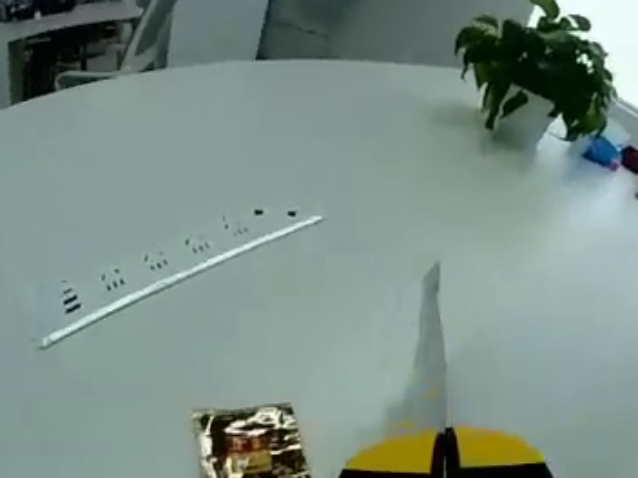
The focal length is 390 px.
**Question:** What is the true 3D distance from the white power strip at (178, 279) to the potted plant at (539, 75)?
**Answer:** 719 mm

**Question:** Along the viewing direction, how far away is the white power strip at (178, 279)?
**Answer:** 297 mm

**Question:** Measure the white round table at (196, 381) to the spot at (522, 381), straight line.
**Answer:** 242 mm

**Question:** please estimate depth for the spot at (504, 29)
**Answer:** 620 mm

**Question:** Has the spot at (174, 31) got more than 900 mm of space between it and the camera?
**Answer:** yes

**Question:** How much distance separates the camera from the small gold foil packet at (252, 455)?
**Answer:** 195 mm

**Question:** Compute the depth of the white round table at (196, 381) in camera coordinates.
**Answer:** 231 mm

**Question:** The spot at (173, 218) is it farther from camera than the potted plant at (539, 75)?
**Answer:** no

